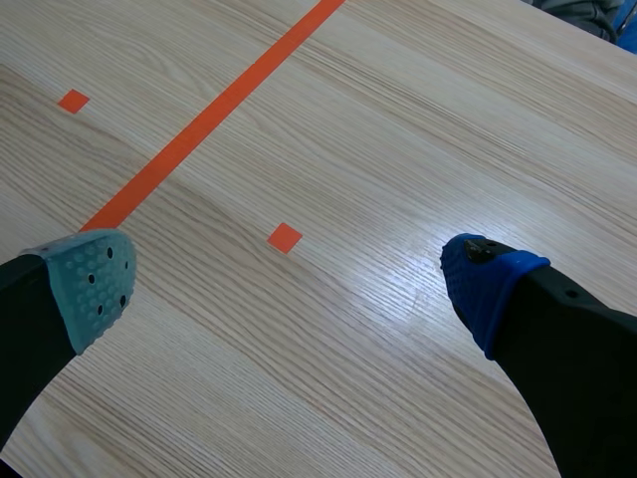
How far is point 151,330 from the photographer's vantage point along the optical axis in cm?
26.1

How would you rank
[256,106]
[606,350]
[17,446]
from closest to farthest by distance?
[606,350], [17,446], [256,106]

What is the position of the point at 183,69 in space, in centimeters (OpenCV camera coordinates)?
(-12.9, -15.4, 35.3)

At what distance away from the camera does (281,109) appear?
347 mm

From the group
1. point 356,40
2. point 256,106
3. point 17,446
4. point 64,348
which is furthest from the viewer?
point 356,40

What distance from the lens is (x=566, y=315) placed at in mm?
71

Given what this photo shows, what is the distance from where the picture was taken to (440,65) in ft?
1.284

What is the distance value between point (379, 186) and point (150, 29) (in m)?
0.266

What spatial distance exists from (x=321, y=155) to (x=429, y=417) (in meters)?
0.217

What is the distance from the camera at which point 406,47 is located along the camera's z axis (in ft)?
1.299

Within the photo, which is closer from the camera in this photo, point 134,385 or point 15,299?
point 15,299

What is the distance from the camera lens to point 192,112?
335 mm

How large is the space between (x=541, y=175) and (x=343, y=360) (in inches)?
9.68

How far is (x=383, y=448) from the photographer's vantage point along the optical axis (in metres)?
0.249

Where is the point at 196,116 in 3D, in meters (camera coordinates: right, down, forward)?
(-0.110, -0.104, 0.334)

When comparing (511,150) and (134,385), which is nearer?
(134,385)

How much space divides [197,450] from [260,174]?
0.201m

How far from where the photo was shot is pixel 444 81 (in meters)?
0.383

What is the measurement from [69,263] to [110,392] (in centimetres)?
20.1

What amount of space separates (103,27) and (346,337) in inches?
14.18

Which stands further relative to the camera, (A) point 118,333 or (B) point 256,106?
(B) point 256,106

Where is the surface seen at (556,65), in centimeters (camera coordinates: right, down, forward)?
(24.8, -18.4, 41.0)

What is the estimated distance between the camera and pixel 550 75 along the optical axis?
0.403 metres
